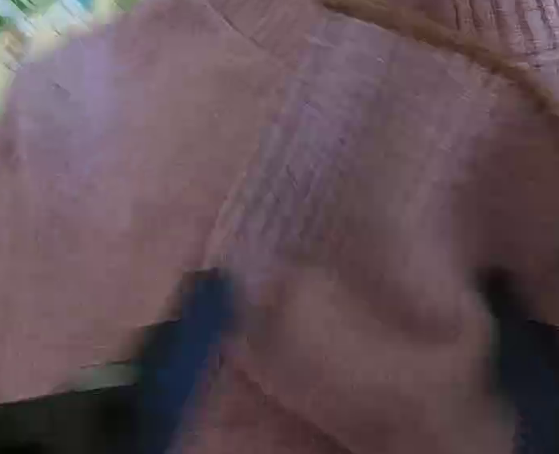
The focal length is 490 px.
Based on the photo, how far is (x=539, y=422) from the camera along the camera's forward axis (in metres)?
0.072

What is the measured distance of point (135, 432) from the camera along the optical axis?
0.073 metres

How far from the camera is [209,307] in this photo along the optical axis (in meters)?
0.105

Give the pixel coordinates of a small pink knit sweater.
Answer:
[440, 109]

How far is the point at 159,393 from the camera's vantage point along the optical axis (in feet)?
0.267

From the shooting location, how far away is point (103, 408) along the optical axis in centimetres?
7.1

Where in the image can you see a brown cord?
(491, 61)
